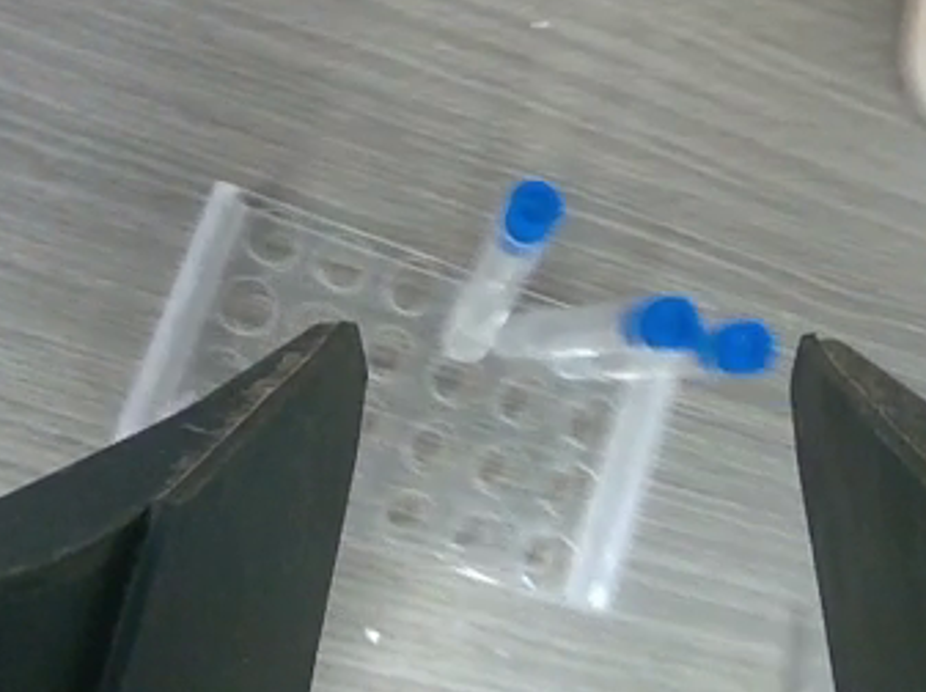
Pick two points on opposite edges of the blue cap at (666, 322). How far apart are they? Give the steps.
Real span: about 1.8 cm
Edge pixels: (622, 322), (699, 322)
Span in pixels = 699 - 622 = 77 px
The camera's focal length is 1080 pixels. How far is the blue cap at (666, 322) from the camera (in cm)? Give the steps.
Depth = focal length * real span / span in pixels = 1080 * 1.8 / 77 = 25.2 cm
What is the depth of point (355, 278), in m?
0.312
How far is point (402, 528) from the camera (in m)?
0.304
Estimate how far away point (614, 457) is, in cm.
32.1
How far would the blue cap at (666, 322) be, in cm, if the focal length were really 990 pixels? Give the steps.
Depth = focal length * real span / span in pixels = 990 * 1.8 / 77 = 23.1 cm
